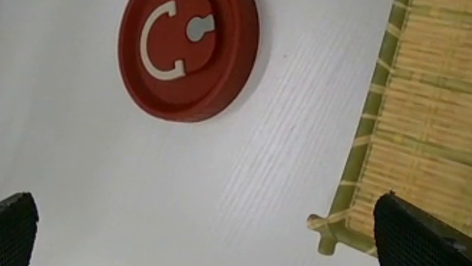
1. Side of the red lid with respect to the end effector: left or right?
Left
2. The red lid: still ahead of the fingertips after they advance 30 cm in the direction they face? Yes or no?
No
